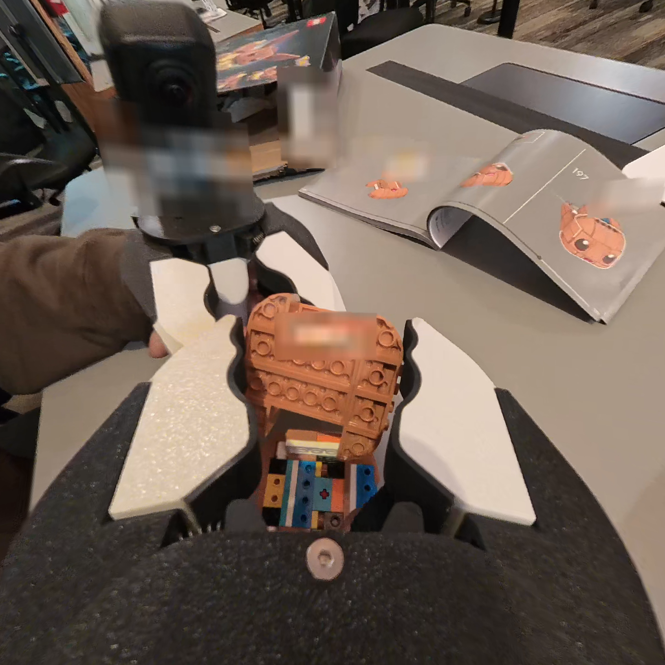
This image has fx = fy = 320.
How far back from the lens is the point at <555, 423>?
The camera is 7.6 inches from the point at <555, 423>.

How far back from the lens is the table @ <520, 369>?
The camera is 8.5 inches from the table @ <520, 369>.

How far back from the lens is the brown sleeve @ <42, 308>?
The camera is 10.1 inches from the brown sleeve @ <42, 308>.

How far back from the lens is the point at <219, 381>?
The camera is 3.5 inches from the point at <219, 381>.

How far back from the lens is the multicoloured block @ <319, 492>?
The camera is 6.5 inches from the multicoloured block @ <319, 492>.

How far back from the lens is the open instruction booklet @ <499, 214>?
The camera is 9.3 inches from the open instruction booklet @ <499, 214>.

